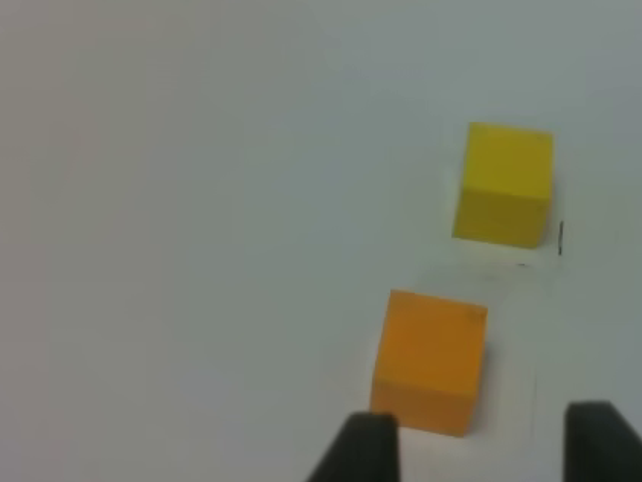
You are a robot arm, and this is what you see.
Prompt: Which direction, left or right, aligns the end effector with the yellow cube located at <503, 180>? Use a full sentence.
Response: Horizontally, the yellow cube located at <503, 180> is offset from the gripper to the right.

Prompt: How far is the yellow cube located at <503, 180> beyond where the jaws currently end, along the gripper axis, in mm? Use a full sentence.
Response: The approach-axis offset between the TCP and the yellow cube located at <503, 180> is 286mm.

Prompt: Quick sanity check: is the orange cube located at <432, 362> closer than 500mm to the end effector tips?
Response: Yes.

